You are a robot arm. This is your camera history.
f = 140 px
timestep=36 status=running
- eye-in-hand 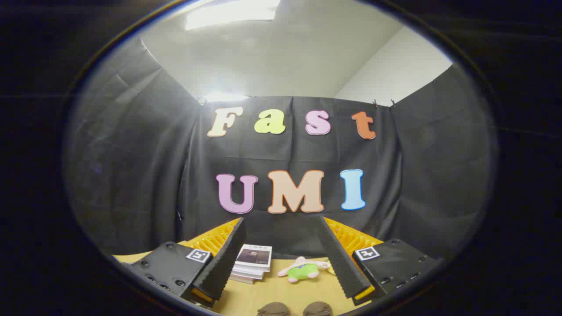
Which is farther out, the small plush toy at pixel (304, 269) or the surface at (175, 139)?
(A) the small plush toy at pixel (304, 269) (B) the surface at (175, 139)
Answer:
(B) the surface at (175, 139)
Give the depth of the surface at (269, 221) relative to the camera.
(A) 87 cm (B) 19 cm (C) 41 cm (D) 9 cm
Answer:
(A) 87 cm
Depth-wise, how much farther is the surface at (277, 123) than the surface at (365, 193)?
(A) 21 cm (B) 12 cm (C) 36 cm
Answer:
(A) 21 cm
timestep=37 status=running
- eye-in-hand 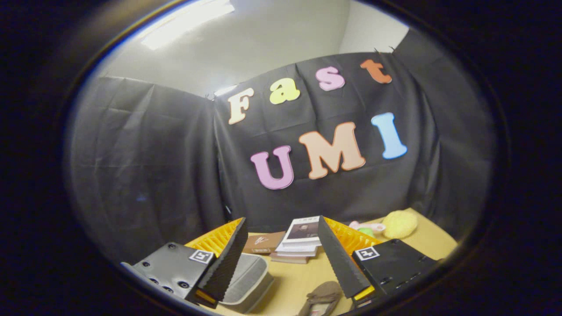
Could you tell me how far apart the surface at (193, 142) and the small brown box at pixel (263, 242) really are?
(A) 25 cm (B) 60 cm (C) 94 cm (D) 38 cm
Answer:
(C) 94 cm
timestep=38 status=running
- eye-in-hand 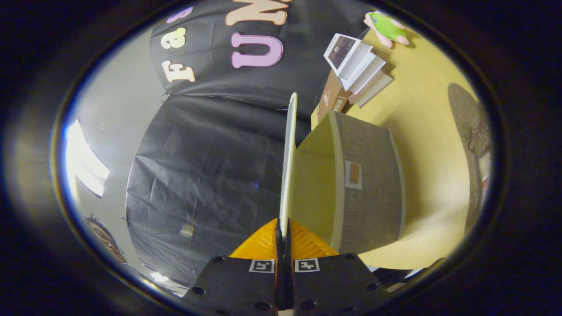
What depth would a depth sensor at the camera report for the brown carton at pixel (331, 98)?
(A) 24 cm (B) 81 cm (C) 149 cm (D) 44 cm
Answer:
(D) 44 cm
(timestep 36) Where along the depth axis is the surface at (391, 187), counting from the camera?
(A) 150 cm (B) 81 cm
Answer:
(B) 81 cm
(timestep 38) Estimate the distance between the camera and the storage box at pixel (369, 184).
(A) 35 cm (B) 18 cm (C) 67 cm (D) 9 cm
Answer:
(B) 18 cm
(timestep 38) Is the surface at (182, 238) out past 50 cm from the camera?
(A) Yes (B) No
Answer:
(A) Yes
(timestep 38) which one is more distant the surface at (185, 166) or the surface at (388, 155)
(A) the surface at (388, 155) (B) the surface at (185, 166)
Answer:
(B) the surface at (185, 166)
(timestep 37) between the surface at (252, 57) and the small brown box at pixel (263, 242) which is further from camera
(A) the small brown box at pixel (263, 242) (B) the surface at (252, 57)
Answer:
(B) the surface at (252, 57)
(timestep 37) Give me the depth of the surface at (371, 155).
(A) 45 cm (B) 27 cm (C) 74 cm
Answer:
(C) 74 cm
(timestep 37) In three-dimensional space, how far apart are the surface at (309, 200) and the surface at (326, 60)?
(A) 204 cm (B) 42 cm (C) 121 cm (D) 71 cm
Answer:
(C) 121 cm
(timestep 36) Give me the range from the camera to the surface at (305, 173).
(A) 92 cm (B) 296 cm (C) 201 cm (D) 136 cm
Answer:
(A) 92 cm
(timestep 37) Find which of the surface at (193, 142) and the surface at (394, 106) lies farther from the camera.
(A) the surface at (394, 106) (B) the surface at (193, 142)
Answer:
(B) the surface at (193, 142)
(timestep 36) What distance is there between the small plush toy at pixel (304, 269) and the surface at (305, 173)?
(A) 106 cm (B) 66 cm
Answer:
(B) 66 cm
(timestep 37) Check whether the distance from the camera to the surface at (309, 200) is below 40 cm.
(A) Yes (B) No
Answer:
(B) No
